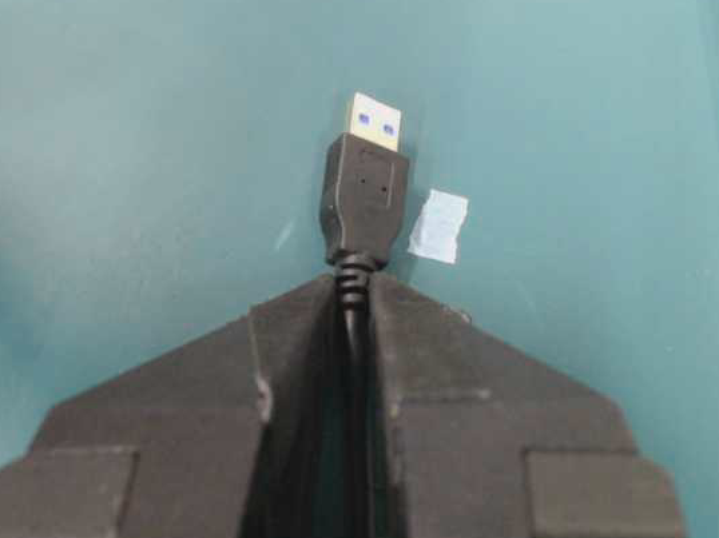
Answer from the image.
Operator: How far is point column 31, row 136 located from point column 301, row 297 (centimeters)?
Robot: 6 cm
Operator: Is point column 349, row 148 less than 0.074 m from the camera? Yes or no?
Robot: No
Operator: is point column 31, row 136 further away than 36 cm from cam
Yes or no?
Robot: No
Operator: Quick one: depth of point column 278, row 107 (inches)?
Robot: 6 in
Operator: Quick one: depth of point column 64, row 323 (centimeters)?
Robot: 14 cm
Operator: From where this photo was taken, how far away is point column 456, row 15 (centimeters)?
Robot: 18 cm
